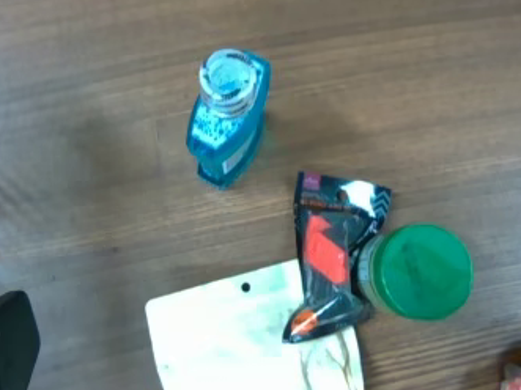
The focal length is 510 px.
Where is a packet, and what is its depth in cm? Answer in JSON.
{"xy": [342, 206], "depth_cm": 42.0}
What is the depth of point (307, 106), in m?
0.47
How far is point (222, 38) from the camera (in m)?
0.48
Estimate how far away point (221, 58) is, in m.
0.28
